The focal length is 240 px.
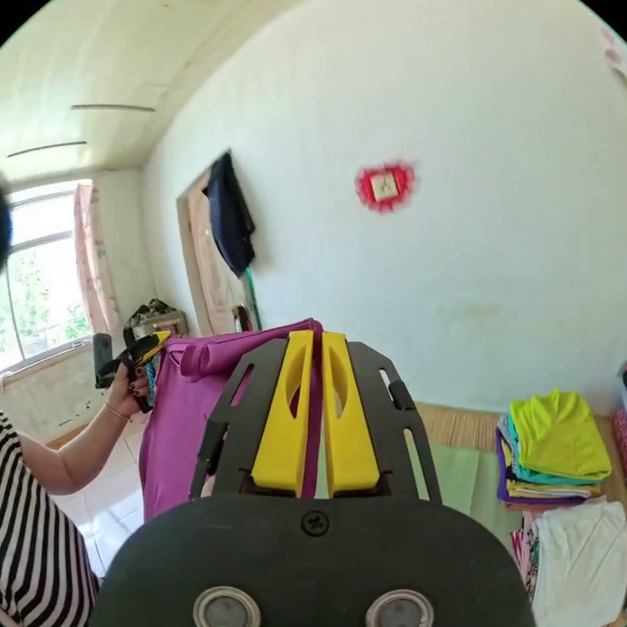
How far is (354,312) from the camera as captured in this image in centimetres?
132.5

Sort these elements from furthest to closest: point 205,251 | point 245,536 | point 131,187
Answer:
point 131,187
point 205,251
point 245,536

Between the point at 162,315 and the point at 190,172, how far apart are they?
1.585 metres

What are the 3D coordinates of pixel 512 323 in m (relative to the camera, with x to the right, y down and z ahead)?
(0.884, 0.022, 0.844)

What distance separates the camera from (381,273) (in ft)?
3.870

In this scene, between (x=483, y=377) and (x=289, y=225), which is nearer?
(x=483, y=377)

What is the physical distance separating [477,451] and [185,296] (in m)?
2.952

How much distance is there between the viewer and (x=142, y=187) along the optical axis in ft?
9.218

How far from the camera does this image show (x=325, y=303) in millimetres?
1430

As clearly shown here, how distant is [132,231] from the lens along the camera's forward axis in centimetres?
281.2

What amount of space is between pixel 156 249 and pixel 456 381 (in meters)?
3.607

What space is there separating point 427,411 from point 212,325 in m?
2.253

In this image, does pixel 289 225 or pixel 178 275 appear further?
pixel 178 275

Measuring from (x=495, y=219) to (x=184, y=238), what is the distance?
2717mm

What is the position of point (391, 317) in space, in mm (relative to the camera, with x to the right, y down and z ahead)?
(406, 15, 1199)

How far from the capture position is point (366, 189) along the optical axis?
111.2 centimetres

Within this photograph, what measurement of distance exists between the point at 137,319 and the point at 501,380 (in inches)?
133.76

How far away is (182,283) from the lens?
2542 millimetres

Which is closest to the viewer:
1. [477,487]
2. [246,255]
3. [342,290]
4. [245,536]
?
[245,536]

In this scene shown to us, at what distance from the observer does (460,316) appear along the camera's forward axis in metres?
0.986

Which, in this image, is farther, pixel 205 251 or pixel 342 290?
pixel 205 251

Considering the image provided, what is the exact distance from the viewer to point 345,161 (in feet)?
3.715

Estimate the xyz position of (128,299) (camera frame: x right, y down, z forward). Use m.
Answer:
(-2.603, -0.259, 2.784)
